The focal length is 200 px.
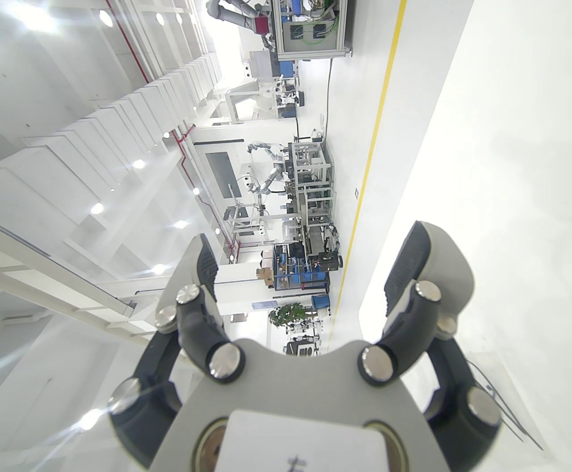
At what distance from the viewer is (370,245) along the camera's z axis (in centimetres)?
250.8

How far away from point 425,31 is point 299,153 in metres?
3.453

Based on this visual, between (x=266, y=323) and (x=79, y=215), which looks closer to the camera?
(x=79, y=215)

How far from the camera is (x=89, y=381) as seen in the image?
3.933 metres

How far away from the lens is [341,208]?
3770 mm

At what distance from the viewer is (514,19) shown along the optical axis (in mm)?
183

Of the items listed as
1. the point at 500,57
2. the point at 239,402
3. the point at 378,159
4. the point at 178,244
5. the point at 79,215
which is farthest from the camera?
the point at 178,244

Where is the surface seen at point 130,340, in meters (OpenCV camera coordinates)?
(-4.176, 2.893, 4.815)

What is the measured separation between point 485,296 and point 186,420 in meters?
0.323

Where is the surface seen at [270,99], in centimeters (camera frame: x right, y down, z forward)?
(-97.8, -358.9, 584.2)

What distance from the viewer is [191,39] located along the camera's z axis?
202.93 inches

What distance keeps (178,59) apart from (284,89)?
261.9 cm

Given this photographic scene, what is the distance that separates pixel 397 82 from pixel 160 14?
5627 millimetres

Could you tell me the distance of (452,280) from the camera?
0.252 ft

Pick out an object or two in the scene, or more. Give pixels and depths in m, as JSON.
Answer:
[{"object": "table", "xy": [514, 178], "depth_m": 0.201}]

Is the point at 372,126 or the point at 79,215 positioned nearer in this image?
the point at 372,126

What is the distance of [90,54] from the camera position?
331.5 centimetres

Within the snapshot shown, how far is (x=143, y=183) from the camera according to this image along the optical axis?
14.246 ft
